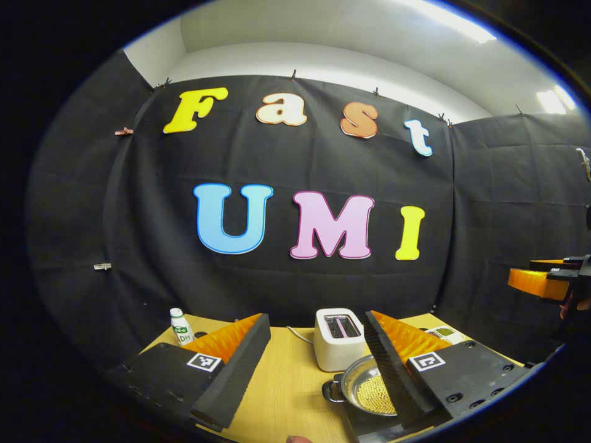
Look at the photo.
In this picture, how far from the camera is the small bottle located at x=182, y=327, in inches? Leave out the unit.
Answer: 16.4
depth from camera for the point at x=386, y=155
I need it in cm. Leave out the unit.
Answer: 87.6
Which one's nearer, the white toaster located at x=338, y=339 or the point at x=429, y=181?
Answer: white toaster located at x=338, y=339
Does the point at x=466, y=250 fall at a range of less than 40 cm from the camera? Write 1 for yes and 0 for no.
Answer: 0
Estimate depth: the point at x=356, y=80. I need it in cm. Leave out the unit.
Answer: 90.7
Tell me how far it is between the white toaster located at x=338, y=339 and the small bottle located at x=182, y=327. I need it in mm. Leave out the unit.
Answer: 432
